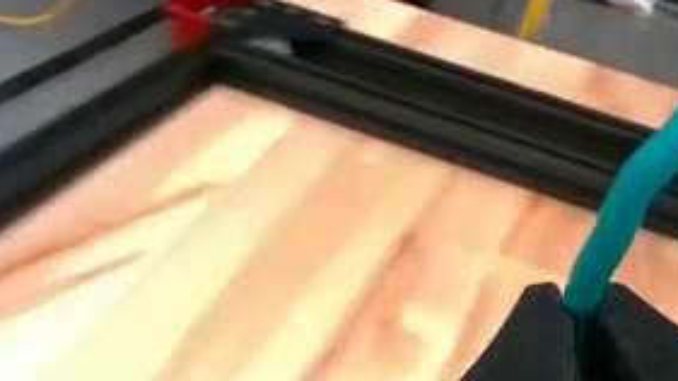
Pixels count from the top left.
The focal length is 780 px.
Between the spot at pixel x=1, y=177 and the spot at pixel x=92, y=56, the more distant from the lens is the spot at pixel x=92, y=56.
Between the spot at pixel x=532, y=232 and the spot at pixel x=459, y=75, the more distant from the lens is the spot at pixel x=459, y=75.
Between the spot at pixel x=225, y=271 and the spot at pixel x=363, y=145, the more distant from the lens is the spot at pixel x=363, y=145.
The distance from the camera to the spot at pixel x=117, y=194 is 0.367 m.
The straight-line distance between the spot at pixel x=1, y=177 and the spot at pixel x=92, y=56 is 1.828 m.
